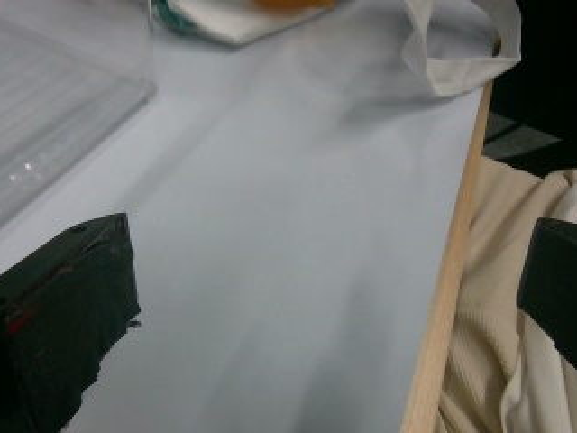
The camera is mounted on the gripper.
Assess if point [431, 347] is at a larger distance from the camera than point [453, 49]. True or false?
False
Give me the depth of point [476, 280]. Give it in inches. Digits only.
8.5
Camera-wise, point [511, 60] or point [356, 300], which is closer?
point [356, 300]
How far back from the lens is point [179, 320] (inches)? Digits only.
5.7
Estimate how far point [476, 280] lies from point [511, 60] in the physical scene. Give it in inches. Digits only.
7.4
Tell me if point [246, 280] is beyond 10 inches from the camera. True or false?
False
